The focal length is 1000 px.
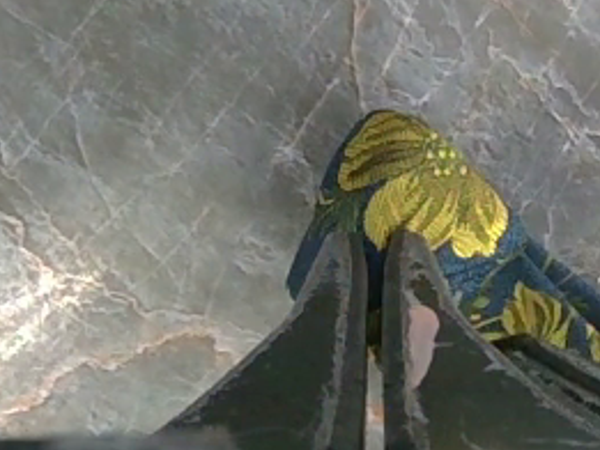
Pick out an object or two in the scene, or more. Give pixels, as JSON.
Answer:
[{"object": "navy-gold tie", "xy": [426, 189]}]

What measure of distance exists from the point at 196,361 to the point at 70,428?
0.093 feet

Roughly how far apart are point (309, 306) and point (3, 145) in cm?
9.9

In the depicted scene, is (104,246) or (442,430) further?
(104,246)

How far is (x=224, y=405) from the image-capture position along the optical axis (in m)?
0.087

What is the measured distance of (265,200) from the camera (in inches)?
8.46

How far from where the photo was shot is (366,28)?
21.3 cm

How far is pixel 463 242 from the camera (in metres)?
0.155

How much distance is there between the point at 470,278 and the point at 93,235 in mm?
79

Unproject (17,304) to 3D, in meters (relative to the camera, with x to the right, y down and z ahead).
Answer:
(-0.054, 0.015, 0.199)

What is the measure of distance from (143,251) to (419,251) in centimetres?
8.7

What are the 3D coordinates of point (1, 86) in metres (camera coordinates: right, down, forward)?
(-0.055, -0.026, 0.187)

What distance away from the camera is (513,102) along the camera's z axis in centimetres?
23.4

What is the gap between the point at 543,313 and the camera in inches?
8.18

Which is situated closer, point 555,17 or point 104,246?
point 104,246

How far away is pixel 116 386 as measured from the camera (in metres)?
0.213

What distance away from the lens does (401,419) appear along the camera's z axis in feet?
0.271

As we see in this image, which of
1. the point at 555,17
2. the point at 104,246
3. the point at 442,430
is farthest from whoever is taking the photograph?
the point at 555,17
